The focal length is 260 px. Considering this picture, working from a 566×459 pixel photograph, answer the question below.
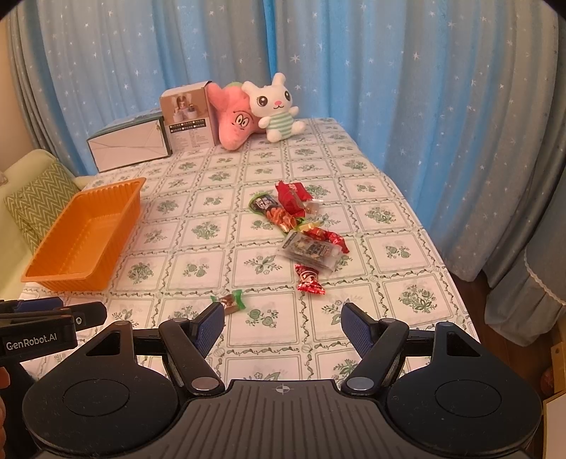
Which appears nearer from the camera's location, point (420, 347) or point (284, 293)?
point (420, 347)

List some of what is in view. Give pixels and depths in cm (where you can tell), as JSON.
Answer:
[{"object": "clear pouch", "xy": [311, 251]}, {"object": "small green-ended candy", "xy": [229, 300]}, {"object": "red packet", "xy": [290, 195], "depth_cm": 39.6}, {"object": "red candy", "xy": [309, 278], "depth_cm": 33.1}, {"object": "empty orange tray", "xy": [43, 272]}]

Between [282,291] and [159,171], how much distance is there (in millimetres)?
505

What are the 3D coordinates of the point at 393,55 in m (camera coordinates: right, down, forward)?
(0.371, -0.628, 0.652)

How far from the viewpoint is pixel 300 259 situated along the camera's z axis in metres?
0.365

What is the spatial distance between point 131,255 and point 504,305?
1412mm

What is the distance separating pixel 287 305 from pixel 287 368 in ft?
0.276

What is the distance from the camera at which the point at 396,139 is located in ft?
2.852

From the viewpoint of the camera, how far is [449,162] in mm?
893

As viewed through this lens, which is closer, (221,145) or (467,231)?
(221,145)

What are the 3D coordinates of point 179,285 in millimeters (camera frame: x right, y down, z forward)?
(-148, 60, 360)

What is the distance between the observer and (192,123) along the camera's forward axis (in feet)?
2.143

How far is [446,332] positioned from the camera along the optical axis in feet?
0.243

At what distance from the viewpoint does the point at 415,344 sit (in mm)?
81

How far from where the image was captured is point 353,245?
39.1cm

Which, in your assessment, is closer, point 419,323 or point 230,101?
point 419,323

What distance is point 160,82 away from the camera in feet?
2.775

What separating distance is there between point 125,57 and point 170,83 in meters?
0.249
